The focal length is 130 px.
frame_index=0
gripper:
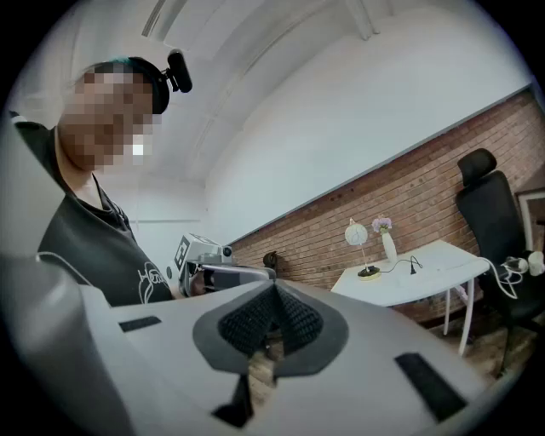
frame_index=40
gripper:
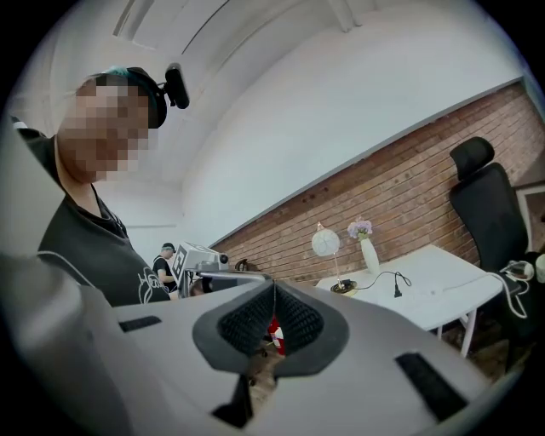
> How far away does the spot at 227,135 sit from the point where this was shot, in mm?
1415 millimeters
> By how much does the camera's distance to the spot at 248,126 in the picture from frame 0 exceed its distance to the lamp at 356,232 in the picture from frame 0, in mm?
1032 millimeters
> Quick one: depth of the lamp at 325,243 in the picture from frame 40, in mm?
538 millimeters
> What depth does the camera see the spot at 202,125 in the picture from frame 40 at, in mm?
1563 millimeters
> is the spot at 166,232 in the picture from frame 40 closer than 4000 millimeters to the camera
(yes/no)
yes
